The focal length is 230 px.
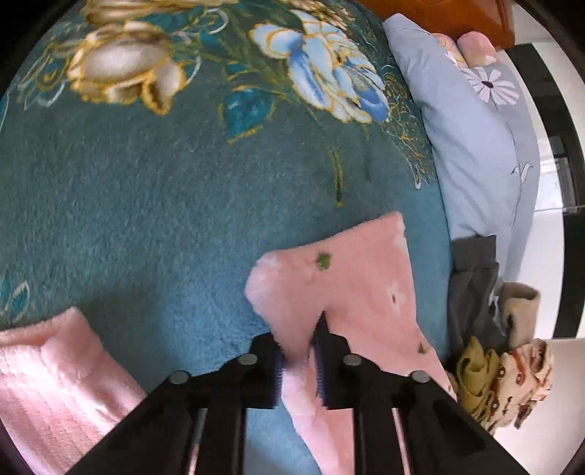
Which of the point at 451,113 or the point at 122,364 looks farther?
the point at 451,113

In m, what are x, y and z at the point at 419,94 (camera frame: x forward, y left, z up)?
(0.261, -0.207, 0.272)

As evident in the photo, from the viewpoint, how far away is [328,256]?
141 millimetres

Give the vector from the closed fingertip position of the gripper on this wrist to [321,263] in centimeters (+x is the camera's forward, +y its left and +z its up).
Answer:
(0.5, -1.5, 3.0)

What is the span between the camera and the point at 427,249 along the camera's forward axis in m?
0.25

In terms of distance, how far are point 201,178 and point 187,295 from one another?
2.39 inches

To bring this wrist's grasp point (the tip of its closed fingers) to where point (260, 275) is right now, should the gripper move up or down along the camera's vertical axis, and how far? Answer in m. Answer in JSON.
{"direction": "up", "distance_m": 0.025}

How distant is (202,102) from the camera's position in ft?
0.35

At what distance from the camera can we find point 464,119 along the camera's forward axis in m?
0.22

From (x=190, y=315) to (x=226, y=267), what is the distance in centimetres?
3.1

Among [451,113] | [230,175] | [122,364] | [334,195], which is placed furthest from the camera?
[451,113]

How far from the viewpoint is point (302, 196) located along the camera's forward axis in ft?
0.47

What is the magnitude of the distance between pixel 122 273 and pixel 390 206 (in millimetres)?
219

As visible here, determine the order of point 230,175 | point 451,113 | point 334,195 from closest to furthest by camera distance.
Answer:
point 230,175 → point 334,195 → point 451,113

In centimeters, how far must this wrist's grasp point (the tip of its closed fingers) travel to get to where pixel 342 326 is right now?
3.0

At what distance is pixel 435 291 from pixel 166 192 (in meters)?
0.31

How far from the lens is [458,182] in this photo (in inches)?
10.59

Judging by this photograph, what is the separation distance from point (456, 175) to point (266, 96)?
0.999ft

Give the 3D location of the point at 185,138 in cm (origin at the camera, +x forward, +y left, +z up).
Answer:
(10.1, 6.1, 6.5)

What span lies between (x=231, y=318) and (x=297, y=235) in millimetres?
63

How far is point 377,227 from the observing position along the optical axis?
0.560 ft

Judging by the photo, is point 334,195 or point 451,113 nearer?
point 334,195

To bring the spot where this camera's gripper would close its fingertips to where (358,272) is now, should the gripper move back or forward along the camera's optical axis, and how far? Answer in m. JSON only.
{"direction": "forward", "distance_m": 0.025}

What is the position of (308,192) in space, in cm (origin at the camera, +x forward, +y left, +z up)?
(14.6, -0.8, 4.3)

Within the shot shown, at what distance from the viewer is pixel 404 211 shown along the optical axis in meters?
0.22

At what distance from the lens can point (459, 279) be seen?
282 mm
